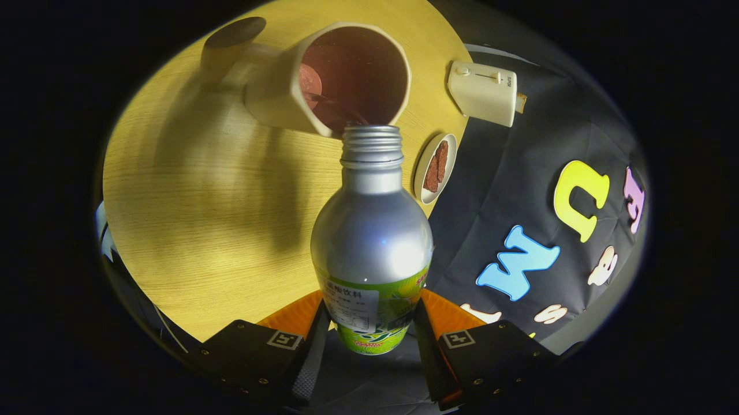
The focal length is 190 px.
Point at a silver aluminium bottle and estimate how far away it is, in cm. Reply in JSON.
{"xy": [372, 230], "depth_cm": 7.6}
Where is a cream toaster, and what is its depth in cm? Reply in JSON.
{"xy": [484, 92], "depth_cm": 26.0}
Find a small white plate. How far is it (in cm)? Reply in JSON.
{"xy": [436, 167], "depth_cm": 44.8}
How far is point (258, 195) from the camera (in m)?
0.189
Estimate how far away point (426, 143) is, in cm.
38.7
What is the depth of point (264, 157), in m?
0.172
